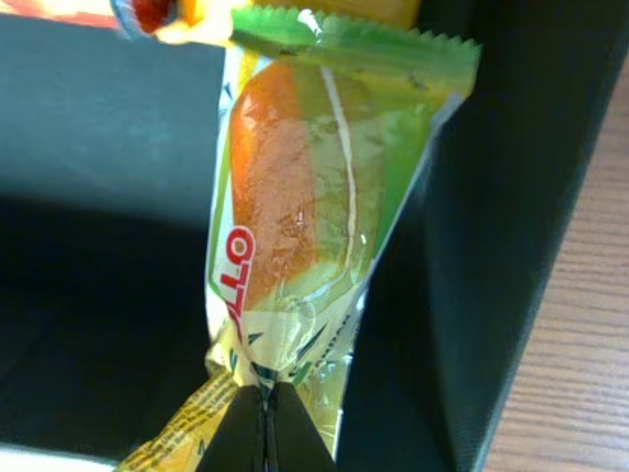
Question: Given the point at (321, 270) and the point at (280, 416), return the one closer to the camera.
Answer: the point at (280, 416)

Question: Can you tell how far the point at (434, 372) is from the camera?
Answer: approx. 138 mm

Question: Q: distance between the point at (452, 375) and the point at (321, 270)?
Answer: approx. 49 mm

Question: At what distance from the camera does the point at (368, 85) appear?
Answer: approx. 105 mm

